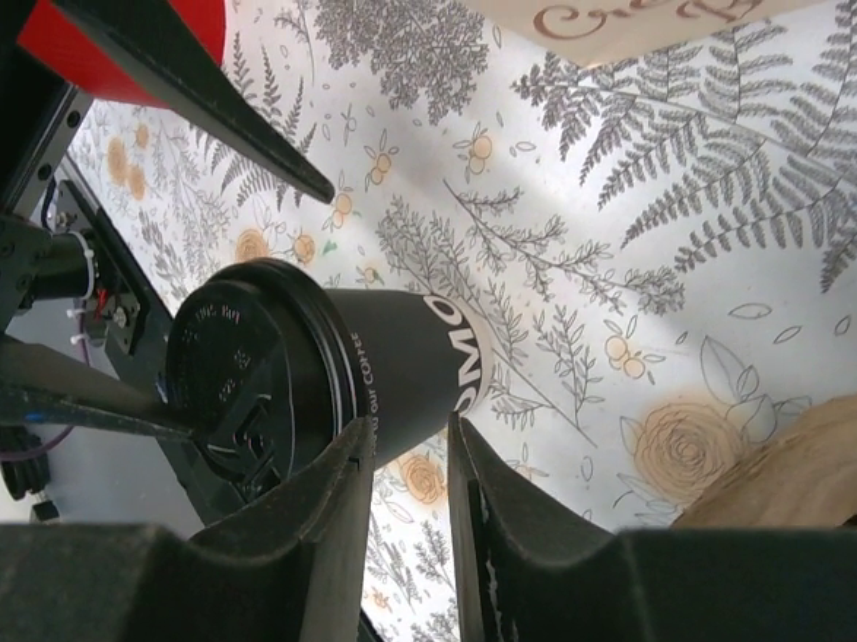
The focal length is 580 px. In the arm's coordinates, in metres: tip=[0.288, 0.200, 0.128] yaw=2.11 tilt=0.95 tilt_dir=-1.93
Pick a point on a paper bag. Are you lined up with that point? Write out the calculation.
Paper bag: at (594, 32)
Going straight down, the gripper lands at: (598, 365)
Offset right in the image ~ 0.011 m
Offset up in the image ~ 0.112 m
Image right, in the arm's axes = (cos(yaw), sin(yaw)) = (cos(2.11), sin(2.11)) = (-0.513, 0.858)
Image up, in the arm's axes = (-sin(yaw), cos(yaw)) = (-0.858, -0.513)
Move = offset right * image right + offset up * image up = 0.011 * (-0.513, 0.858) + 0.112 * (-0.858, -0.513) = (-0.102, -0.048) m
Target = tip + move = (0.288, 0.200) + (-0.102, -0.048) = (0.186, 0.152) m
Distance to move = sqrt((-0.102)**2 + (-0.048)**2) = 0.113 m
Lined up (within 0.02 m)? 0.113 >= 0.02, so no
